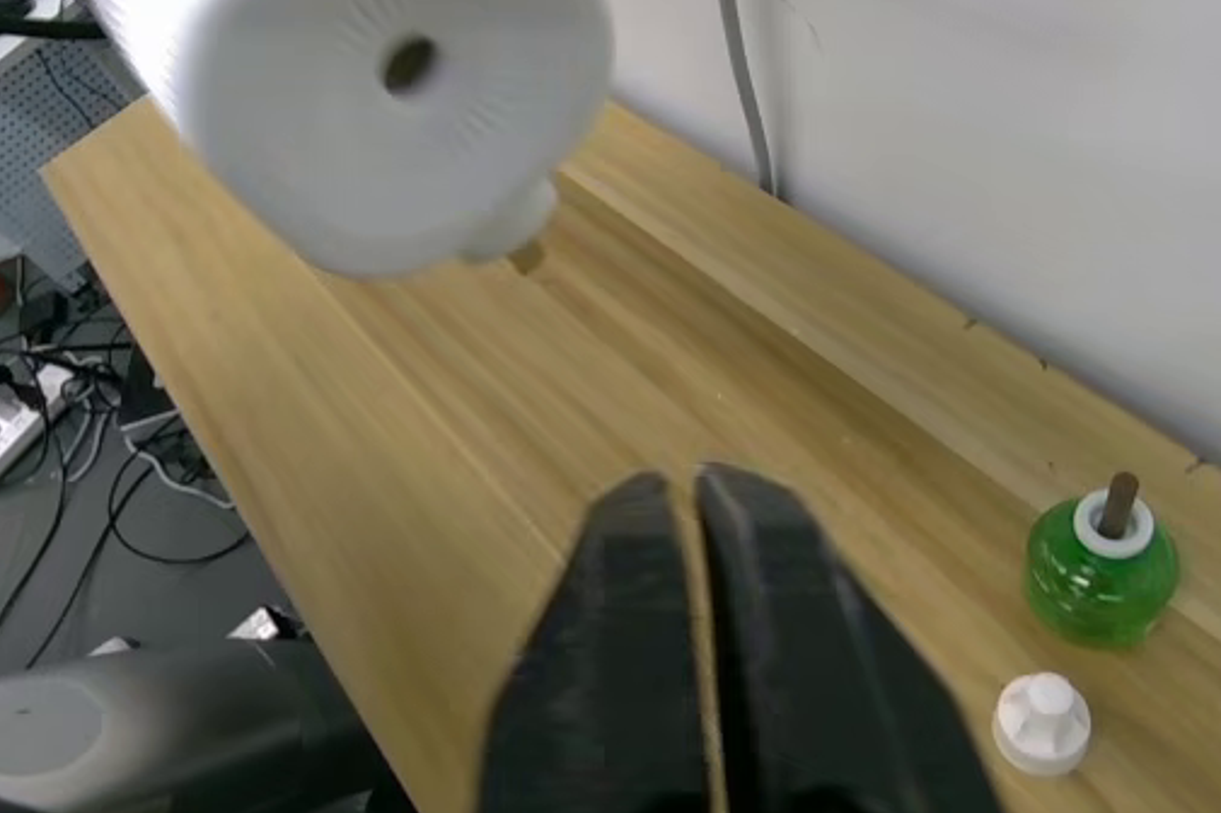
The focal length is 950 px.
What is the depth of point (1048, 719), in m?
0.271
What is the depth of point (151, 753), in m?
0.402
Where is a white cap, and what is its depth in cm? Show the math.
Position in the image: (1040, 724)
Endpoints: (1043, 673), (1043, 775)
Size in pixels = 775 - 673 = 102 px
Physical size ≈ 3.1 cm
Distance from the camera = focal length * physical size / size in pixels = 950 * 3.1 / 102 = 28.9 cm
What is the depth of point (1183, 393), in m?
0.329
